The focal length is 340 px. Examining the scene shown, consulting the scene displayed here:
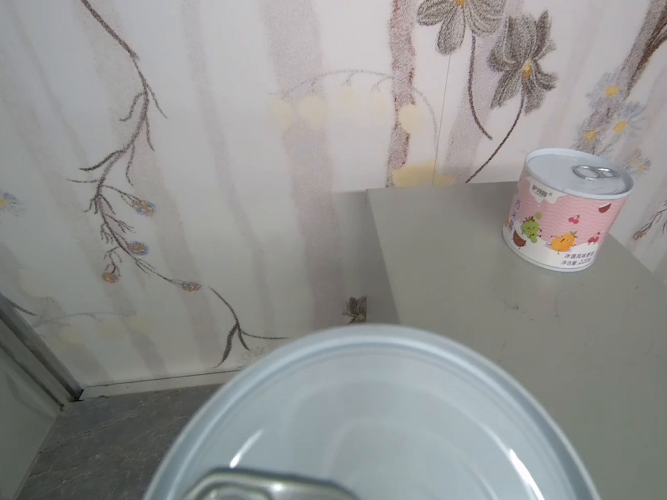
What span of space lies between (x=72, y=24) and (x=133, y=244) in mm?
233

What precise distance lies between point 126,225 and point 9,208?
0.115 metres

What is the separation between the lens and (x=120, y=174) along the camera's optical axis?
0.431 m

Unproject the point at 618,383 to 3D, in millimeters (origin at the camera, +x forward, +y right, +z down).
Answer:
(175, 163, 72)

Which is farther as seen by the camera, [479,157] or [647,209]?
[647,209]

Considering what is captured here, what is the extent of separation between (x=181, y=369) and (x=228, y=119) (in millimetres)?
432

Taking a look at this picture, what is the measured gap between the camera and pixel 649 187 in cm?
48.1

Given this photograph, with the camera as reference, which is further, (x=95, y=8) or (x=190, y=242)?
(x=190, y=242)

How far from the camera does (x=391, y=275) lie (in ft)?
0.831

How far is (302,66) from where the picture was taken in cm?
37.6

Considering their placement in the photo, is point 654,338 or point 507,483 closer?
point 507,483

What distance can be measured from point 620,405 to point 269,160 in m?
0.396

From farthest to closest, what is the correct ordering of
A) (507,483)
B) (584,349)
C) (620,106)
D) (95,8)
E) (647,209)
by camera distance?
(647,209) > (620,106) > (95,8) > (584,349) > (507,483)

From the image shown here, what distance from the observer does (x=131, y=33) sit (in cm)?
35.3

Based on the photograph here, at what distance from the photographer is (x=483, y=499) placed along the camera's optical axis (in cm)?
6.6

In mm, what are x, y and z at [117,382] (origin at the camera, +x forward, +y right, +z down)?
(636, -372, 218)

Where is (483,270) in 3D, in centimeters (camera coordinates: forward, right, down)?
(25.2, 11.7, 1.5)

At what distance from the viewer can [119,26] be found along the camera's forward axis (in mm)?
350

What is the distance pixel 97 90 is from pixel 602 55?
22.05 inches

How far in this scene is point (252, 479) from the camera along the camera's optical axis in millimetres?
88

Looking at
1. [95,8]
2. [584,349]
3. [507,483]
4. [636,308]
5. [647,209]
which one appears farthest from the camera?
[647,209]

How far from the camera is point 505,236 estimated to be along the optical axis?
10.98 inches

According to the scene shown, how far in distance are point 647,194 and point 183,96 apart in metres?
0.666
